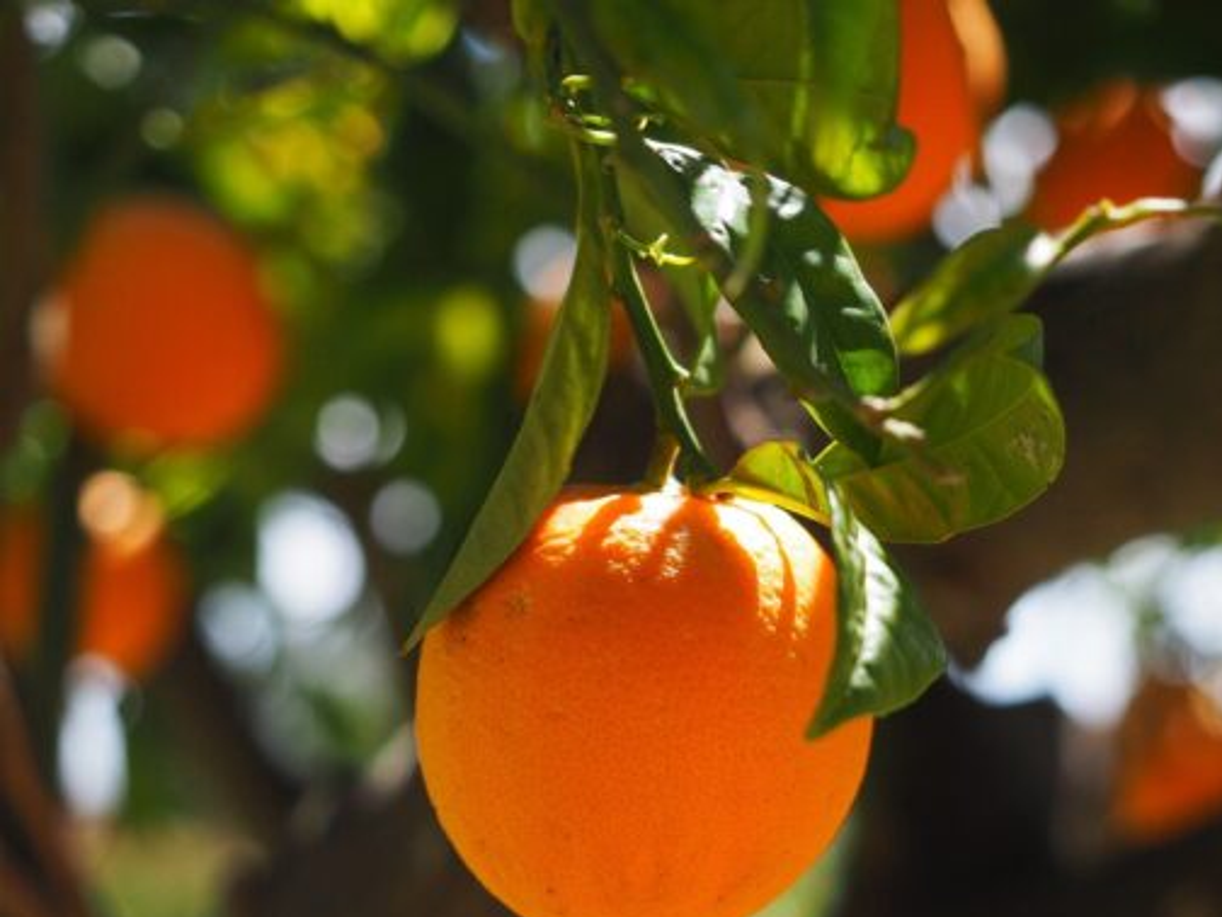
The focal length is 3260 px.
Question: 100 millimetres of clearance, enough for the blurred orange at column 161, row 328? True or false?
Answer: True

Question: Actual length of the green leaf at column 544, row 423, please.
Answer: Roughly 80 millimetres

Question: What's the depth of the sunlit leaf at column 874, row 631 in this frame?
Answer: Roughly 488 millimetres

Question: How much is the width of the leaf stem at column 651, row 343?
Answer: Roughly 4 millimetres

